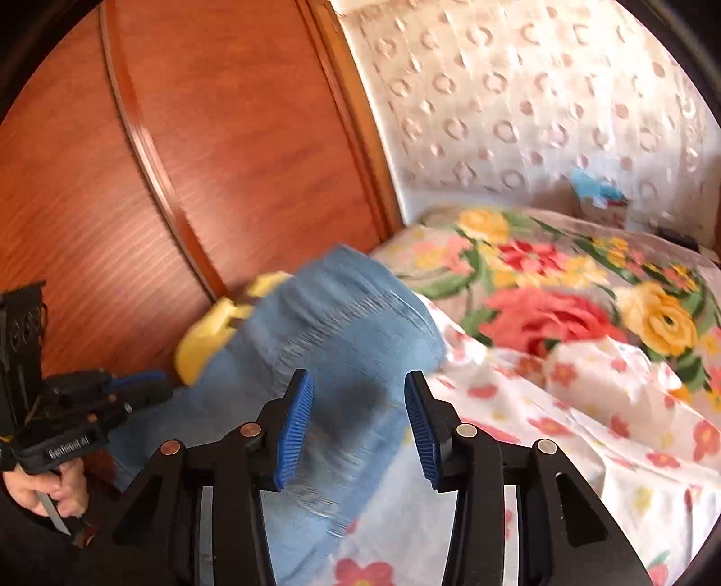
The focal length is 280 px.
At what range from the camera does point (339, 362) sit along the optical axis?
13.7cm

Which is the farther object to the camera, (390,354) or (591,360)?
(591,360)

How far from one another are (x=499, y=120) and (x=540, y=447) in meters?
1.691

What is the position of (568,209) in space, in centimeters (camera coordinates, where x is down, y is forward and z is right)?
(-56.5, 121.0, 120.8)

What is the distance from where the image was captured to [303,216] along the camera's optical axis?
30.04 inches

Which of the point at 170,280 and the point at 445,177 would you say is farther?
the point at 445,177

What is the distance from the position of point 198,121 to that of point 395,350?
0.683m

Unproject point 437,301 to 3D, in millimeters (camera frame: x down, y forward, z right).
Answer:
(-14, 681, 192)

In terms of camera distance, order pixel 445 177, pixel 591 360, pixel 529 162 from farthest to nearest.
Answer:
pixel 445 177 > pixel 529 162 > pixel 591 360

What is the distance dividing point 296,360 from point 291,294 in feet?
0.152

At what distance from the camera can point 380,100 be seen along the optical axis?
1.457 metres

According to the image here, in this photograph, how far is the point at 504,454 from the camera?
0.069 m

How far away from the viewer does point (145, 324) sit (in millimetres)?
502

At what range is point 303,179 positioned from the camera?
0.736m

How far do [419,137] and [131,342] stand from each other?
1800 mm

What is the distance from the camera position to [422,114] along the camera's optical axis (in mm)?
1388

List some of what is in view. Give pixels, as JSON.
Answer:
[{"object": "floral bedsheet", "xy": [563, 433]}]

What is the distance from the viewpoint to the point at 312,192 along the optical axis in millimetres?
770
